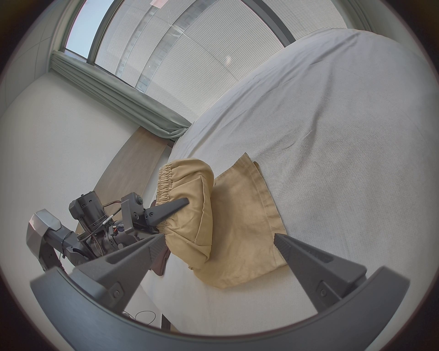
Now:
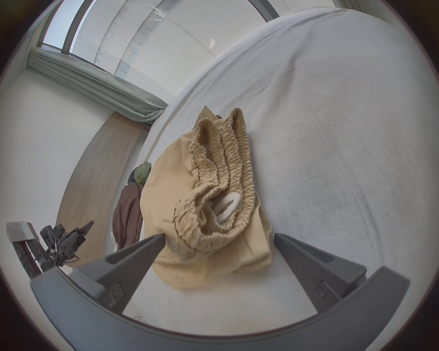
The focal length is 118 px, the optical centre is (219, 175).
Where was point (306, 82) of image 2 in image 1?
[324, 147]
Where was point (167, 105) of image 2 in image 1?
[190, 124]
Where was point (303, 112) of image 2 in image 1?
[318, 175]
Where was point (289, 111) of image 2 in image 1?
[309, 172]
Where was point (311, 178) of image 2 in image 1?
[316, 221]
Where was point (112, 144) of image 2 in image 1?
[138, 157]
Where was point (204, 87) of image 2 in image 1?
[233, 120]
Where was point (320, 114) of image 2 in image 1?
[328, 178]
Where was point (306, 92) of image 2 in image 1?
[322, 158]
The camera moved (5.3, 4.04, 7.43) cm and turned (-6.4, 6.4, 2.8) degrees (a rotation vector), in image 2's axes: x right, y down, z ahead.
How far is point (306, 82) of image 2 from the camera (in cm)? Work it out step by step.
Match in image 1: (324, 147)
Lens distortion: too large to triangulate
Estimated depth: about 10.3 cm
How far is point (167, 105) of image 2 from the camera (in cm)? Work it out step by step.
Match in image 1: (190, 124)
Lens distortion: too large to triangulate
Estimated depth: about 110.4 cm
